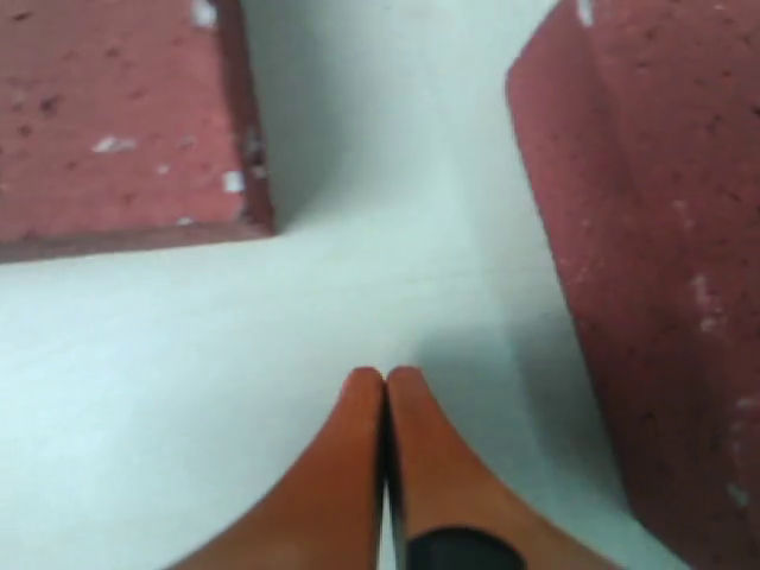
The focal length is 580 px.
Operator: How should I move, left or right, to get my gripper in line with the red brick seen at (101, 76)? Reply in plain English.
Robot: My answer: left.
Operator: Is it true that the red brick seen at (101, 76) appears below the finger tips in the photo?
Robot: No.
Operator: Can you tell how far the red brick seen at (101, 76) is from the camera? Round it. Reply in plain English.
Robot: 3 inches or so.
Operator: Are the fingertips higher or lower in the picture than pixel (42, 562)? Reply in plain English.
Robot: The fingertips are higher in the picture.
